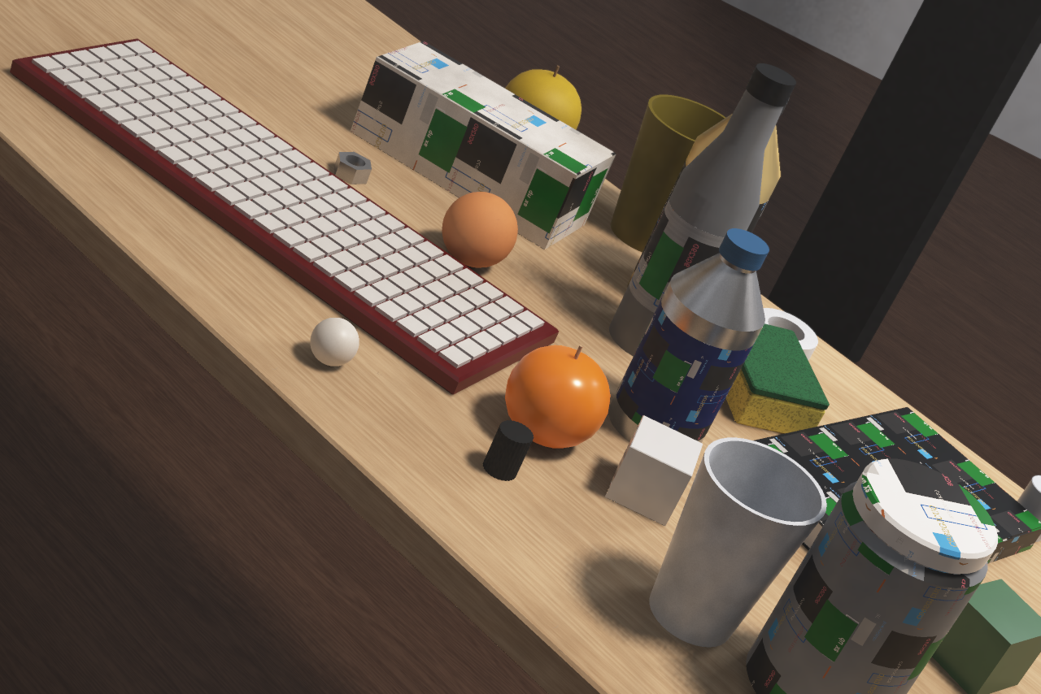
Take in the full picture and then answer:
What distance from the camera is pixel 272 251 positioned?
116.8 centimetres

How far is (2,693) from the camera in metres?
1.687

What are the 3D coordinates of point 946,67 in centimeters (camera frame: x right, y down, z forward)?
(68.1, -44.7, 270.9)

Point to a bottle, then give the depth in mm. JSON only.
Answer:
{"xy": [695, 342], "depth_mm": 1105}

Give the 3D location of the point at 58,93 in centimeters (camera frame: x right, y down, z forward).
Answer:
(-33.8, -18.6, 123.8)

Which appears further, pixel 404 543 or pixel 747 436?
pixel 747 436

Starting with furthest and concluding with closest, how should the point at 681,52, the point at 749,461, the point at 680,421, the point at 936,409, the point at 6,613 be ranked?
1. the point at 681,52
2. the point at 936,409
3. the point at 6,613
4. the point at 680,421
5. the point at 749,461

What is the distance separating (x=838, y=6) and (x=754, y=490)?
11.678ft

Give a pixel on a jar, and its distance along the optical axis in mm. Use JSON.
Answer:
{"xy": [876, 586], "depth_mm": 901}

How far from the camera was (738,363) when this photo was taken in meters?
1.123

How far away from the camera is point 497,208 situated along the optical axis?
1245 mm

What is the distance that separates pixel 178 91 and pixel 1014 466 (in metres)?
1.970

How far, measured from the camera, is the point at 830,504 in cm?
113.7

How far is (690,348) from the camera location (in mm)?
1108

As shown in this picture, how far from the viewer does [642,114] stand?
11.775ft

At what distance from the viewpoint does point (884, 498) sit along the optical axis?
0.907 metres

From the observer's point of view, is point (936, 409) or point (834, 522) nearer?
point (834, 522)

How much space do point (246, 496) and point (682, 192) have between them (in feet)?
3.376

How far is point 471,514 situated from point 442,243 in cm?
32.5
